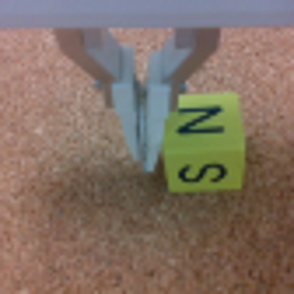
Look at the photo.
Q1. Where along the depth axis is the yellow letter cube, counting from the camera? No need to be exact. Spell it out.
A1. six inches

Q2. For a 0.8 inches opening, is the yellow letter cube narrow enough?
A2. no

